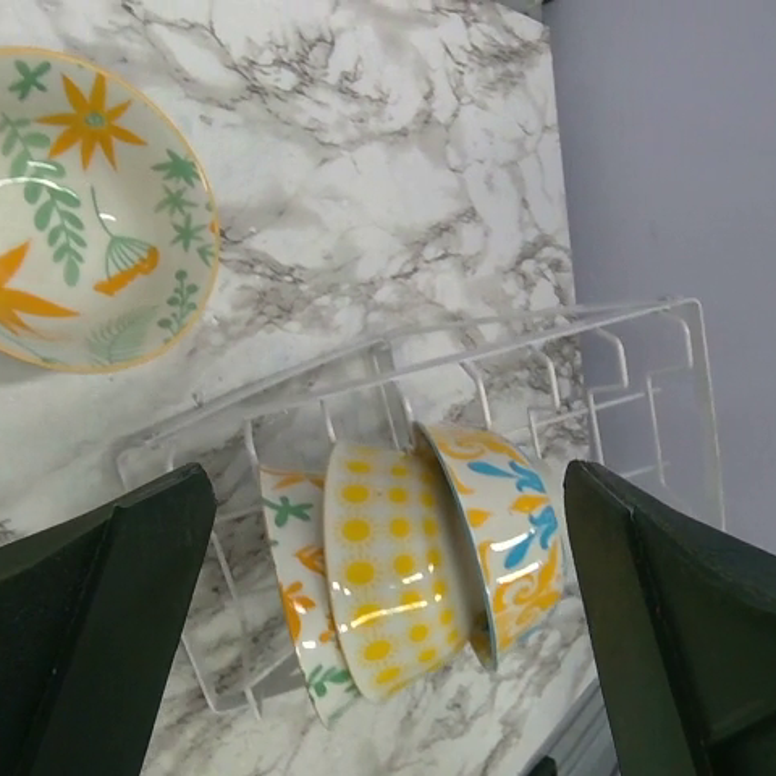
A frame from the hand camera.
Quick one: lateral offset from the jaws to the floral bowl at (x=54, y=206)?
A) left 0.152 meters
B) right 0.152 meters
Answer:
A
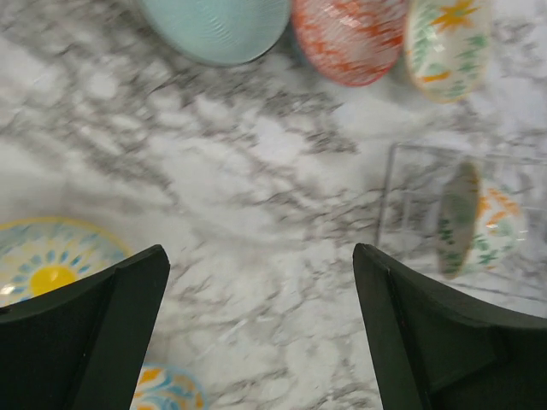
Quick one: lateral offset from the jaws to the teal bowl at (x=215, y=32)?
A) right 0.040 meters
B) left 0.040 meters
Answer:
B
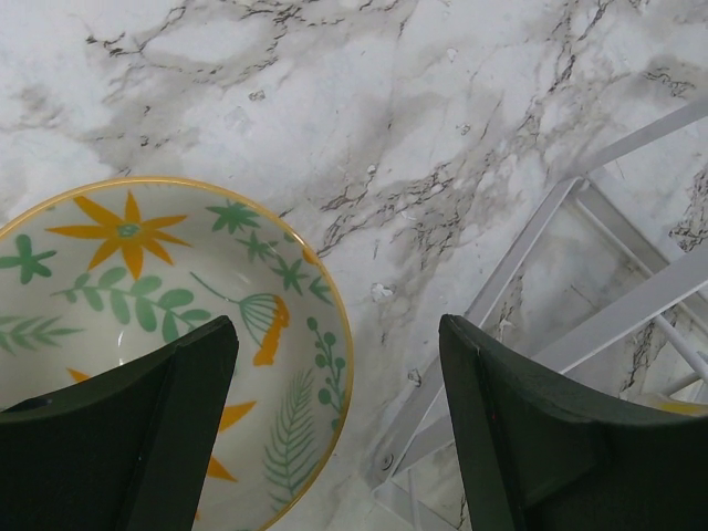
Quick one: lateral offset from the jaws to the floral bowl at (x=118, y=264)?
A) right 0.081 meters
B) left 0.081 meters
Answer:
B
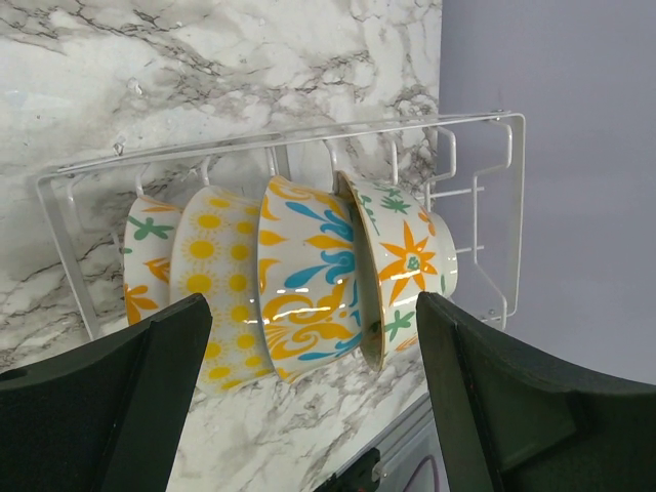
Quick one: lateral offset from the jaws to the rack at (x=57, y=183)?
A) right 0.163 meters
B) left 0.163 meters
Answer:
B
